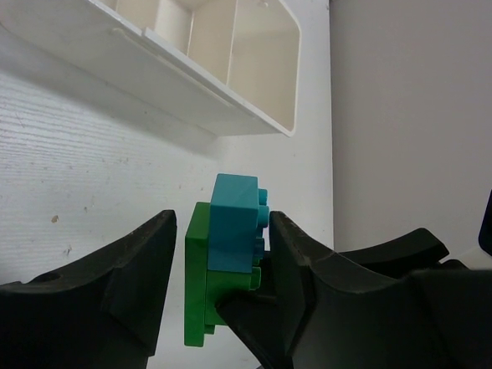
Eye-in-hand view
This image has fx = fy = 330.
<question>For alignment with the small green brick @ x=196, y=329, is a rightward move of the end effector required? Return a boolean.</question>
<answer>False</answer>
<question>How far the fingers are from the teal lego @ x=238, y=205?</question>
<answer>0.8 in</answer>
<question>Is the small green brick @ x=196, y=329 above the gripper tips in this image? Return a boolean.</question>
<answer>False</answer>
